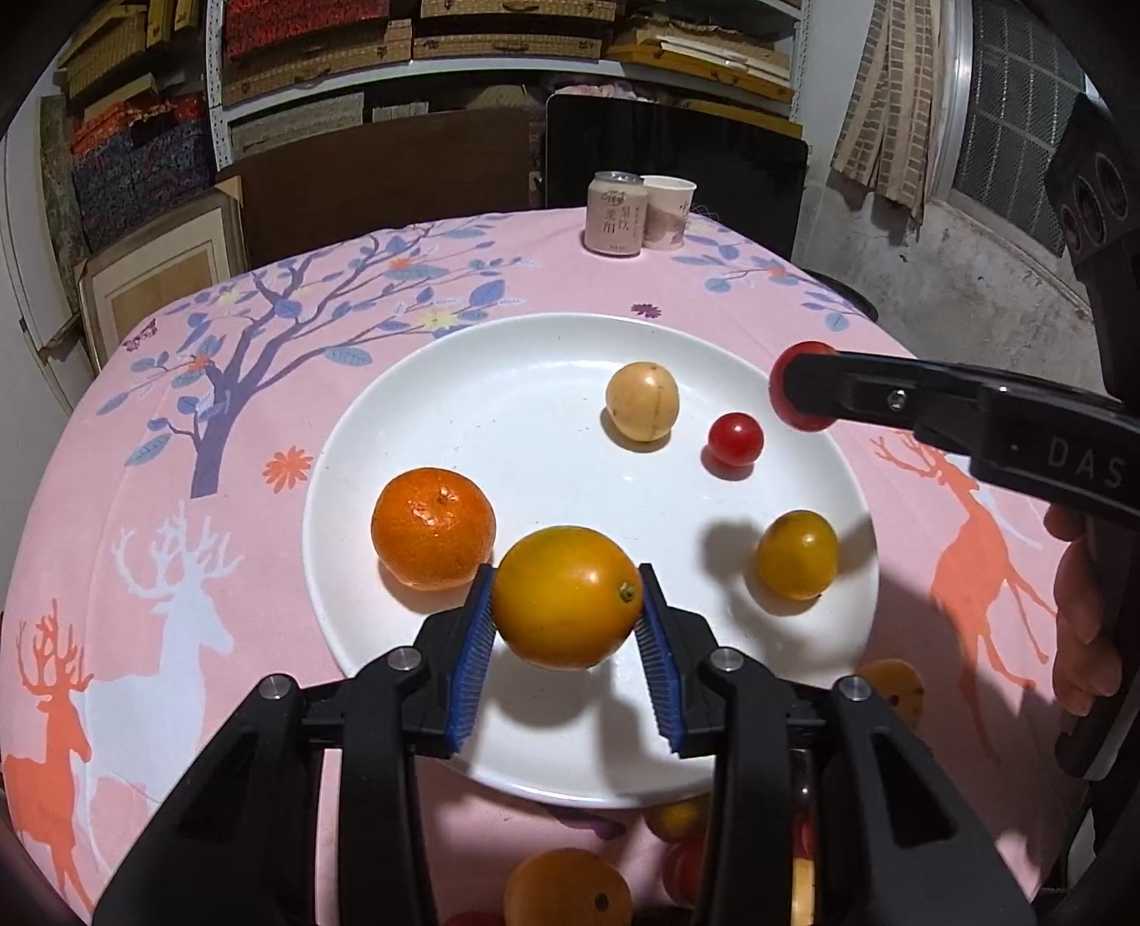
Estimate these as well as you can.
Input: Which direction, as seen by the camera, would carry the small yellow fruit @ 796,554 toward the yellow-orange fruit @ 566,597 rather than away from it: left or right?
Output: left
Input: Does dragging the small yellow fruit @ 796,554 rightward take it away from the middle of the image?
Output: yes
